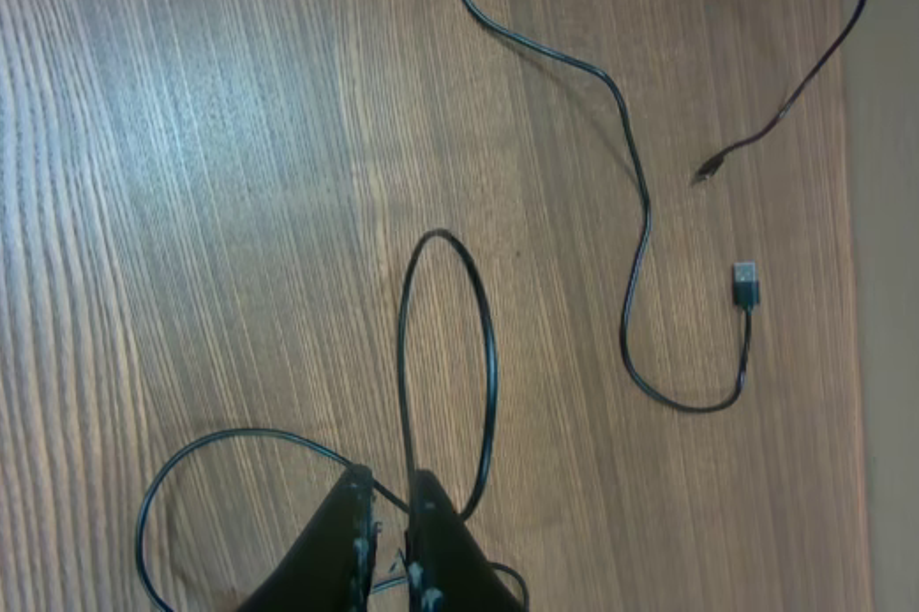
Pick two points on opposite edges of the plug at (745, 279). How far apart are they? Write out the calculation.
Actual span ≈ 3.1 cm
Edge pixels: (744, 263), (748, 309)
Span in pixels = sqrt((748 - 744)^2 + (309 - 263)^2) = 46 px
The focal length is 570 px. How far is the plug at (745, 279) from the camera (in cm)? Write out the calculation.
Depth = focal length * actual span / span in pixels = 570 * 3.1 / 46 = 38.4 cm
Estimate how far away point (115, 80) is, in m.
0.263
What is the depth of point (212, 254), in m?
0.281
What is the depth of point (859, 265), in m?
0.430
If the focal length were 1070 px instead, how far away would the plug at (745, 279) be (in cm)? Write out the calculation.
Depth = focal length * actual span / span in pixels = 1070 * 3.1 / 46 = 72.1 cm
